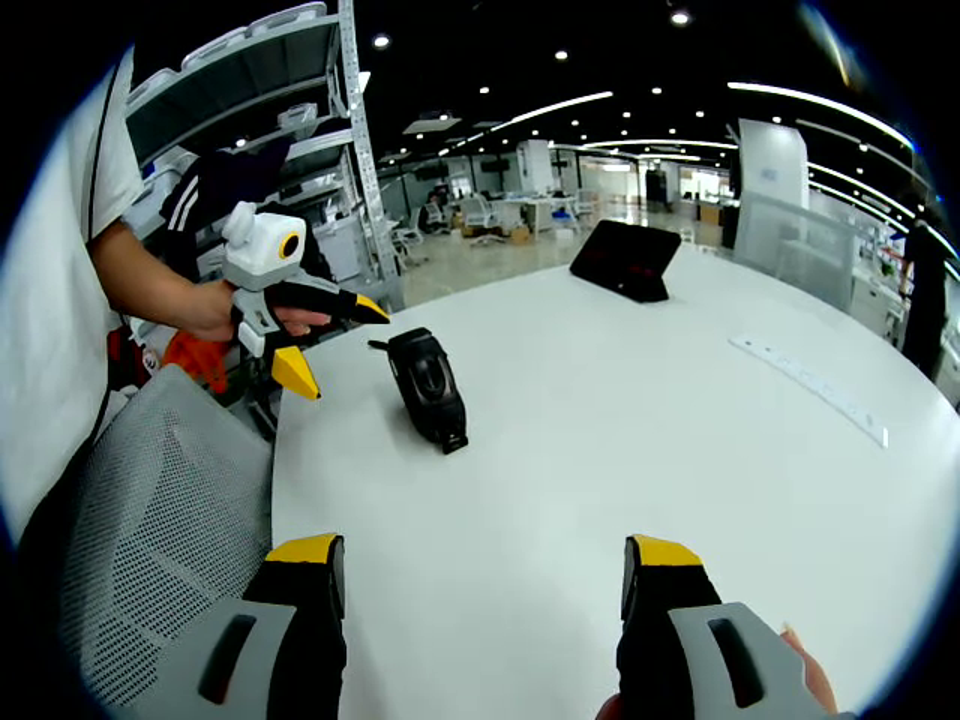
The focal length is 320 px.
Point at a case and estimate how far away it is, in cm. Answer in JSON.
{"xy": [428, 383], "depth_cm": 25.3}
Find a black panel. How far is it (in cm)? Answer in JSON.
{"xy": [623, 257], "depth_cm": 52.5}
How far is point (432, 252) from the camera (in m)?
3.920
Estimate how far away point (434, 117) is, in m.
3.236
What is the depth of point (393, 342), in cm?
27.7
